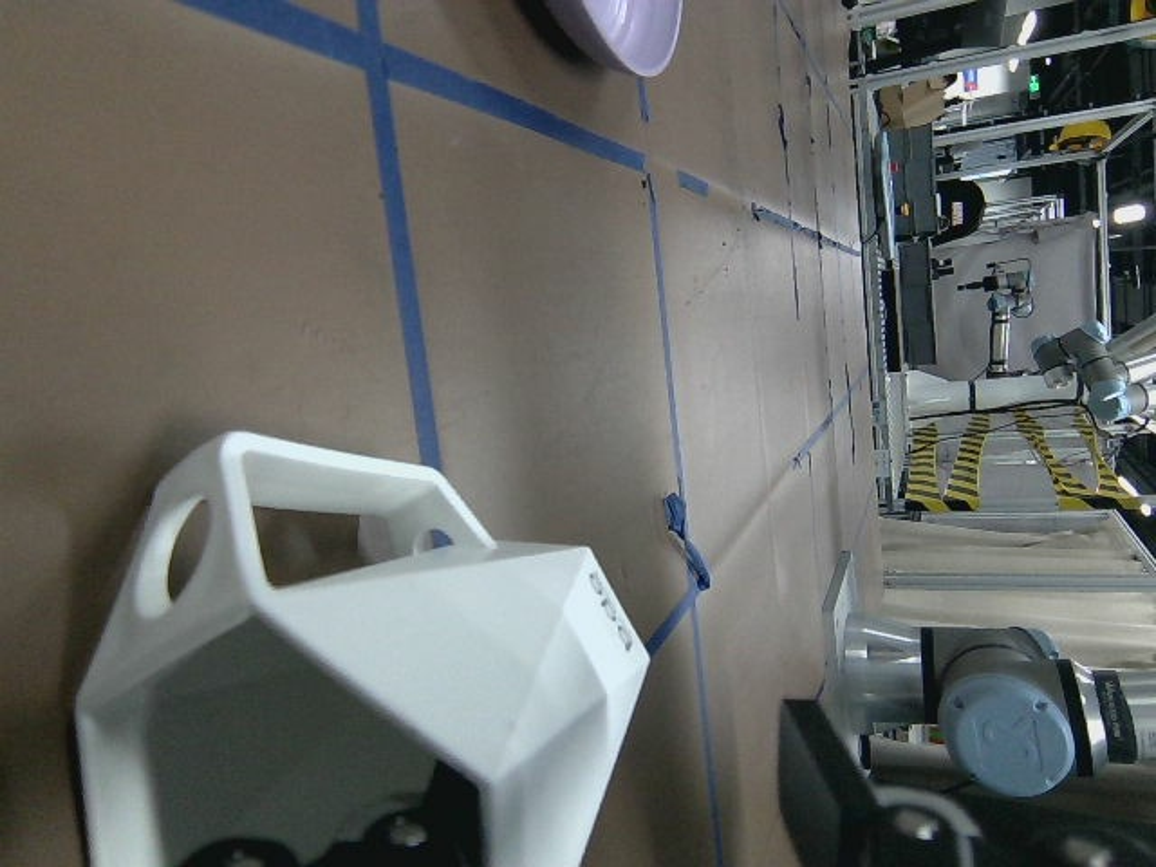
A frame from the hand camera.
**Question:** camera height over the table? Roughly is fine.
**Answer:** The camera is at 134 mm.

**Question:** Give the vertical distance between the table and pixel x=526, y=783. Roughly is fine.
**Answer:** It's 75 mm up.

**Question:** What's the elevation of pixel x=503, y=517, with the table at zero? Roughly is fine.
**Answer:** It's 0 mm up.

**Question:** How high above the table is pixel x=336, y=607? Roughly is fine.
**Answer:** Its height is 47 mm.

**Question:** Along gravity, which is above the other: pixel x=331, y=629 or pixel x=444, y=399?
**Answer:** It's pixel x=331, y=629.

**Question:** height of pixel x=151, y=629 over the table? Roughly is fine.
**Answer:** Its height is 18 mm.

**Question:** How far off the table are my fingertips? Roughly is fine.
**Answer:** I'd estimate 80 mm.

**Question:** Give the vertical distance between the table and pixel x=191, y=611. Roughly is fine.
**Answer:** Its height is 28 mm.

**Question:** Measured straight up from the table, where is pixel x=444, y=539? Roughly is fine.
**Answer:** It's 20 mm up.

